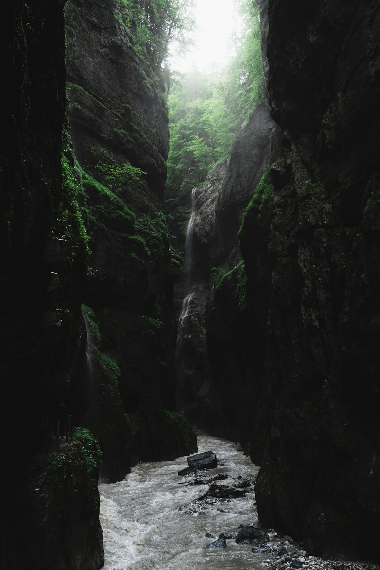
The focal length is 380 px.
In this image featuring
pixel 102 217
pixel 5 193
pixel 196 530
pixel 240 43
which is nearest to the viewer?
pixel 5 193

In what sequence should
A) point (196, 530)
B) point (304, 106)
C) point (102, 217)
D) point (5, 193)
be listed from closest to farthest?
point (5, 193)
point (196, 530)
point (304, 106)
point (102, 217)

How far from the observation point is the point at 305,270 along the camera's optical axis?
10859 millimetres

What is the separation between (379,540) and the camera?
712 cm

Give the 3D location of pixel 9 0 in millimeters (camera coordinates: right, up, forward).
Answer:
(-1675, 2640, 3561)

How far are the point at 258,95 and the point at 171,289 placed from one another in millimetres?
13763

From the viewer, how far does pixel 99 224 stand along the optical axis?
65.1 ft

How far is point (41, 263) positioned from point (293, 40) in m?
12.1

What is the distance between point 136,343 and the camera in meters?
20.8

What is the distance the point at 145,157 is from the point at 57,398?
20.2 meters

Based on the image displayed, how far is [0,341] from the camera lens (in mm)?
5887

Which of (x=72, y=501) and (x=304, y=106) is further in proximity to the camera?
(x=304, y=106)

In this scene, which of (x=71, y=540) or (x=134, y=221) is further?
(x=134, y=221)

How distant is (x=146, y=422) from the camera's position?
19.8 meters

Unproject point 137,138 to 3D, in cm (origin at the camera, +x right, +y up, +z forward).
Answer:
(-354, 989, 2588)

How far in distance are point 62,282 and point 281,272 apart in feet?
23.4

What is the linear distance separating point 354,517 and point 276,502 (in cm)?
258

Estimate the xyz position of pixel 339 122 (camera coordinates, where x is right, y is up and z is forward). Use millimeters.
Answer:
(4055, 4384, 10391)

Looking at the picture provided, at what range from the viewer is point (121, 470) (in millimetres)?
15922

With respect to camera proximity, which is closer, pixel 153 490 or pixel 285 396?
pixel 285 396

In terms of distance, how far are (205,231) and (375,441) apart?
1096 inches

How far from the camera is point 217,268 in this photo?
29906 mm

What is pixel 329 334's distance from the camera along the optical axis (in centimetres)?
977
